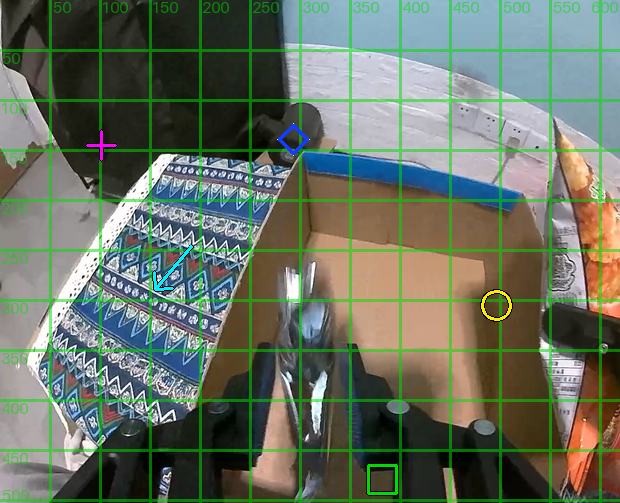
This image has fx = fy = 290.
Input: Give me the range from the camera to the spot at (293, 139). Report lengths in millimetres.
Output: 744mm or so.
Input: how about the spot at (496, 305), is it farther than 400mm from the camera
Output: Nope.
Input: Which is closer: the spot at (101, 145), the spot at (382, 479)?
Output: The spot at (382, 479), it seems.
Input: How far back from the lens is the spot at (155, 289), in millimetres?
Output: Looks like 308mm.
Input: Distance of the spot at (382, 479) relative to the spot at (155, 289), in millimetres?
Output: About 310mm apart.
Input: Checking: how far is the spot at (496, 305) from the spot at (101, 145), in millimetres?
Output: Around 793mm.
